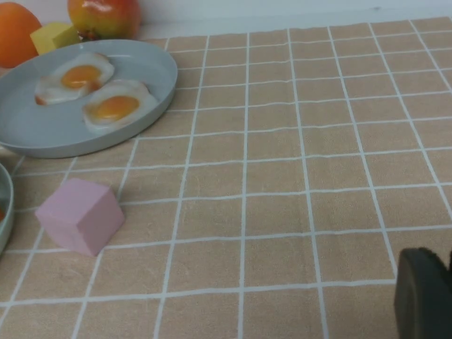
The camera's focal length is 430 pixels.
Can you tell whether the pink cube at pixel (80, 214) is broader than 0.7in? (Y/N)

Y

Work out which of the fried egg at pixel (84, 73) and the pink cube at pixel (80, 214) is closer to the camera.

Looks like the pink cube.

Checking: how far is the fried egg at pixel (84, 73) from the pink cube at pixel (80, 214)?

About 9in.

